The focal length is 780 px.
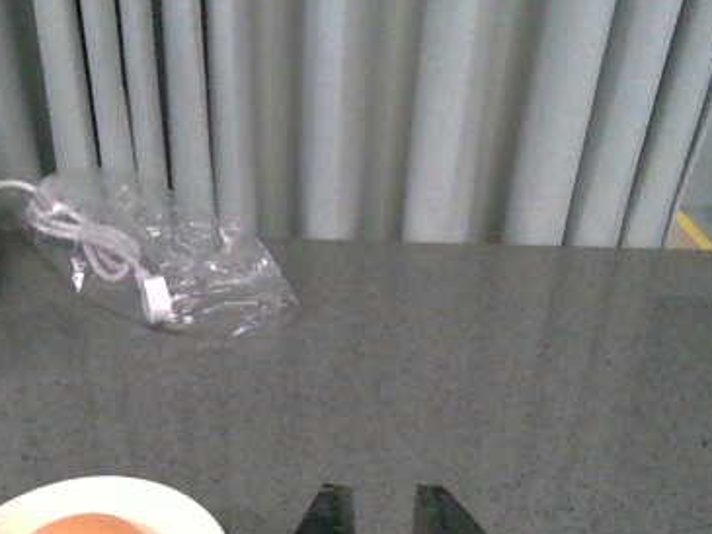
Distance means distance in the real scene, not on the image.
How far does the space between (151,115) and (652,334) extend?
41.8 centimetres

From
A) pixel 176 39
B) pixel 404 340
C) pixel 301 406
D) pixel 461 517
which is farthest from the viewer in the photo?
pixel 176 39

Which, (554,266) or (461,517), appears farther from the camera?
(554,266)

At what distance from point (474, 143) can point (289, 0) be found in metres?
0.187

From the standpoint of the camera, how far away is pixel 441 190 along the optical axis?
67.4 cm

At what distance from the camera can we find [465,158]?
0.660 meters

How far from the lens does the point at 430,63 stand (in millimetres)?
632

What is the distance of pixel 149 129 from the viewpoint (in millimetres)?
633

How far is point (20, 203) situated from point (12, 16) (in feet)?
0.498

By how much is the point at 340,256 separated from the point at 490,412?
23.3 cm

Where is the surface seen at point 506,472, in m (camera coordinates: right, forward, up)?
(0.082, 0.425, -0.113)

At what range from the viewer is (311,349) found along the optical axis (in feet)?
1.729

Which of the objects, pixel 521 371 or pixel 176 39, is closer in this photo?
pixel 521 371

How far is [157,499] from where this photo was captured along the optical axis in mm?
333

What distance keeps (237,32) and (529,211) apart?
293mm

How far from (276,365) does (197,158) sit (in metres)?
0.226

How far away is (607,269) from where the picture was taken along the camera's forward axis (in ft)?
2.172

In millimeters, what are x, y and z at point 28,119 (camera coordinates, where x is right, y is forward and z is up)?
(-271, 635, 122)

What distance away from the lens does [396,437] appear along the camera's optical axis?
0.447 meters

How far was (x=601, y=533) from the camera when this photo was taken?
38.8 cm

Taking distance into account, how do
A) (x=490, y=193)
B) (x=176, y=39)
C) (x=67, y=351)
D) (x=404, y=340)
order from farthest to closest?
(x=490, y=193) → (x=176, y=39) → (x=404, y=340) → (x=67, y=351)

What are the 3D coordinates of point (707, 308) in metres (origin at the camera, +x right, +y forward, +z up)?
(0.267, 0.608, -0.033)

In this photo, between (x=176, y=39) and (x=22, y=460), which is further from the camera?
(x=176, y=39)
